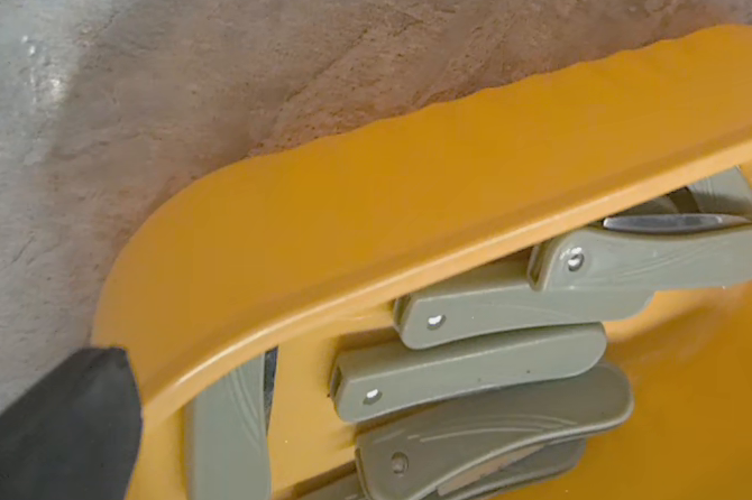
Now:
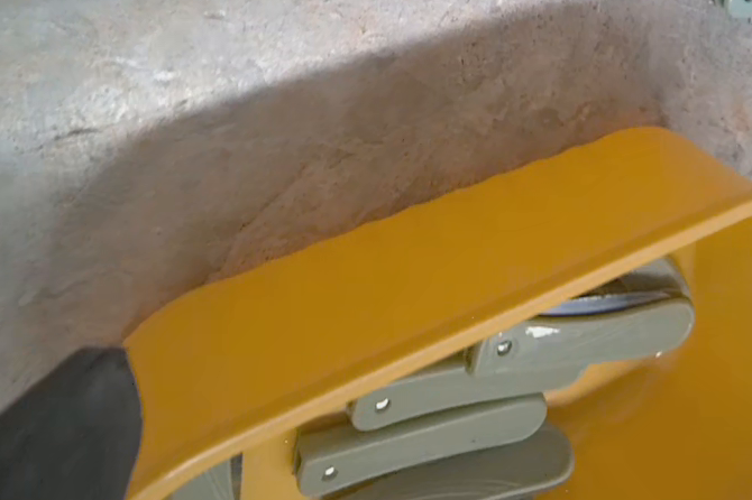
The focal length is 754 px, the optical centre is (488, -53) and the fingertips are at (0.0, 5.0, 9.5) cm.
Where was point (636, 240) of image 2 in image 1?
[736, 133]
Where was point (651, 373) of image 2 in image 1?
[717, 311]
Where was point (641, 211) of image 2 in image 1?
[743, 103]
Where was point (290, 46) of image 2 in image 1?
out of view
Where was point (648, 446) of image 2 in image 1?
[710, 390]
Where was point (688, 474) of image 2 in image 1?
out of view
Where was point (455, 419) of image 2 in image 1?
[508, 345]
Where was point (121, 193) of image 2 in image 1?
[153, 36]
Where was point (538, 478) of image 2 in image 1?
[594, 417]
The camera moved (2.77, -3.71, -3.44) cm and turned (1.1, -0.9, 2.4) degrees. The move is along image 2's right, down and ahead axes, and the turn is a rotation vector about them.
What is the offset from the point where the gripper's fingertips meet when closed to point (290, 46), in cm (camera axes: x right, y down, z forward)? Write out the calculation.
In image 1: out of view, so can't triangulate
Estimated depth ≈ 21.1 cm
Right of the camera ≈ -5.5 cm
Down from the camera ≈ 2.6 cm
Offset = (right, down, depth) − fingertips = (-5.5, 2.6, 21.1) − (0.0, 5.0, 9.5) = (-5.5, -2.4, 11.6) cm
Would closing now pinch that exact spot? no
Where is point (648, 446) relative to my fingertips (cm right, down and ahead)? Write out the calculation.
In image 1: (710, 390)
Lens distortion: small
Without the rotation = (710, 390) rotated by (-1.1, 0.9, -2.4) degrees = (745, 402)
Parallax in x = 745 − 648 = 97 px
Pixels from centre = 745 − 488 = 257 px
Depth = (focal length × move right − pixels from centre × move ahead) / parallax = (754 × 2.77 − 257 × (-3.44)) / 97 = (2088.58 − (-884.08)) / 97 = 2972.66 / 97 = 30.6 cm
Right of the camera ≈ 6.5 cm
Down from the camera ≈ 19.0 cm
Offset = (right, down, depth) − fingertips = (6.5, 19.0, 30.6) − (0.0, 5.0, 9.5) = (6.5, 14.0, 21.1) cm
Would closing now pinch that exact spot? no
